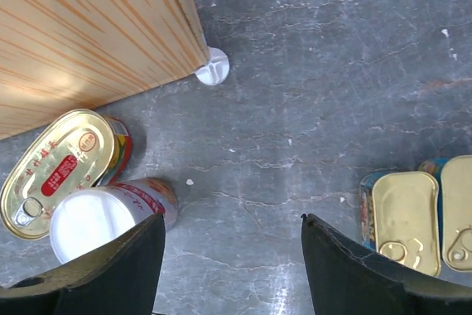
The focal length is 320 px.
Input: Is a 1.8 centimetres forward movement of the gripper going to undershoot the white-lidded tin @ (96, 225) with the fingertips?
[A] Yes
[B] No
Output: [A] Yes
Input: Is the robot's gripper left of the oval gold tin @ (55, 172) in this frame?
[A] Yes
[B] No
Output: [B] No
Input: To get the oval gold tin @ (55, 172) onto the white-lidded tin @ (96, 225), is the required image direction down or up?
[A] down
[B] up
Output: [A] down
Input: Does the white-lidded tin @ (96, 225) need to be pushed right or left to be horizontally centred in the photo?
[A] right
[B] left
Output: [A] right
Input: Hey, if I nudge the gripper 30 centimetres forward, are the fingertips going to end up short of the oval gold tin @ (55, 172)?
[A] No
[B] Yes
Output: [A] No
